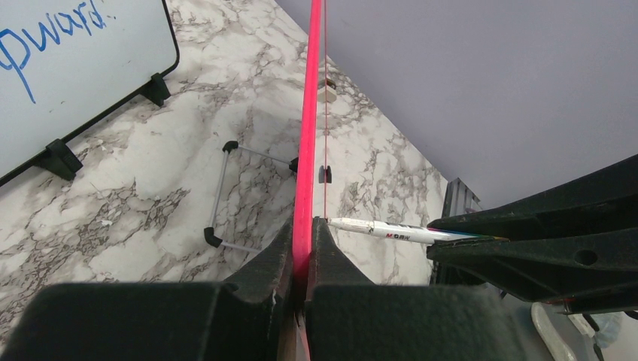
<question>Which one is deeper in the image, pixel 556,157 or pixel 551,261?</question>
<answer>pixel 556,157</answer>
<question>At what distance from the camera does pixel 420,53 appear? Round it. Don't use digits.</question>
<answer>seventy-four centimetres</answer>
<question>ok so pixel 563,106 and pixel 317,268, which one is further away from the camera in this shot</question>
<answer>pixel 563,106</answer>
<question>Please report the distance between the lens and pixel 77,197. Round it. Don't use digits.</question>
<answer>thirty centimetres</answer>
<question>what depth is pixel 487,103 at
Round it. Don't use digits.</question>
<answer>seventy-four centimetres</answer>
